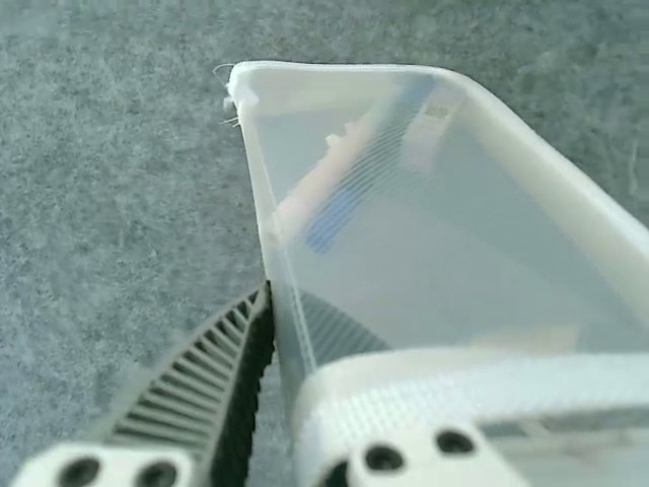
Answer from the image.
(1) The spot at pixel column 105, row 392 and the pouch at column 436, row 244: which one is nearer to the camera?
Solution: The pouch at column 436, row 244 is the nearer one.
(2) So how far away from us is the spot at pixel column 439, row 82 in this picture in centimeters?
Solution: Approximately 20.1 cm.
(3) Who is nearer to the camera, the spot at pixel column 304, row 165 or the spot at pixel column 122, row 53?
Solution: the spot at pixel column 304, row 165
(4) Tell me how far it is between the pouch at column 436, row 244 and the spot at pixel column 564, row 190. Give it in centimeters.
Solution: I'd say 5.8 cm.
